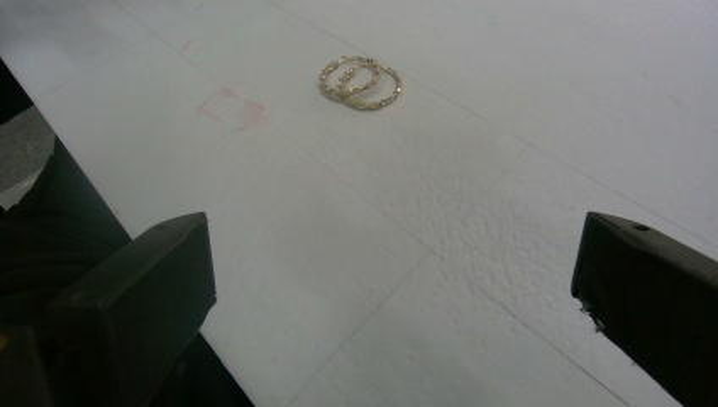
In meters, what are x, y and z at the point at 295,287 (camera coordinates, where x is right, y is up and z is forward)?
(-0.032, -0.043, 0.188)

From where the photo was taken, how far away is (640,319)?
0.242 ft

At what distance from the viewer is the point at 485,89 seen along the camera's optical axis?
9.72 inches

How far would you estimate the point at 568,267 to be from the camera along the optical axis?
0.587 feet

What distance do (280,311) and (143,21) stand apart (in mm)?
304

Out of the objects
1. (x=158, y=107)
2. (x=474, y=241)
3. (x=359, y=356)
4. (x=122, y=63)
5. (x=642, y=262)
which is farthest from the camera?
(x=122, y=63)

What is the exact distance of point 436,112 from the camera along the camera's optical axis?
239mm

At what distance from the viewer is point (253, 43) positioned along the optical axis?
0.297 metres

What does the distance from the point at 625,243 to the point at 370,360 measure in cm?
12.1

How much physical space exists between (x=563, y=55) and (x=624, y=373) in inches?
8.15

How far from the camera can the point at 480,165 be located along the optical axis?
0.215 meters

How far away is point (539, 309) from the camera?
0.560ft

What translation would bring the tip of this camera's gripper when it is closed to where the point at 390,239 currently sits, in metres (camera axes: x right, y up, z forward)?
(0.008, -0.013, 0.084)

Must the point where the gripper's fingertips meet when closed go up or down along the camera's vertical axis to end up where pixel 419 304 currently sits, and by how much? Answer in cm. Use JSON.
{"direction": "down", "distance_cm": 4.2}

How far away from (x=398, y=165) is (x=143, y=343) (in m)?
0.175

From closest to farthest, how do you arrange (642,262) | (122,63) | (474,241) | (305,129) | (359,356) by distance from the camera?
(642,262) < (359,356) < (474,241) < (305,129) < (122,63)

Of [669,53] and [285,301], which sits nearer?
[285,301]

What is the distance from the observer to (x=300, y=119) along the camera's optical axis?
0.248 meters

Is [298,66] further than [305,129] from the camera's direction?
Yes

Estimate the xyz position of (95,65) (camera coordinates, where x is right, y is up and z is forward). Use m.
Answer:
(-0.216, 0.113, 0.300)

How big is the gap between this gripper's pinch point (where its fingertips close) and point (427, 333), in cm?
8.2

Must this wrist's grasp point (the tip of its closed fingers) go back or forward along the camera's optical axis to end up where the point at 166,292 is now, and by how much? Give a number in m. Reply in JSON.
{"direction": "back", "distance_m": 0.042}

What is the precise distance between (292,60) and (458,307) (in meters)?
0.215

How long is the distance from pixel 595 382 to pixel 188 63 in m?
0.329

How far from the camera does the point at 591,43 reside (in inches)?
10.29

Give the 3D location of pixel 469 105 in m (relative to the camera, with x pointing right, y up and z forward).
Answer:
(0.073, 0.063, 0.240)
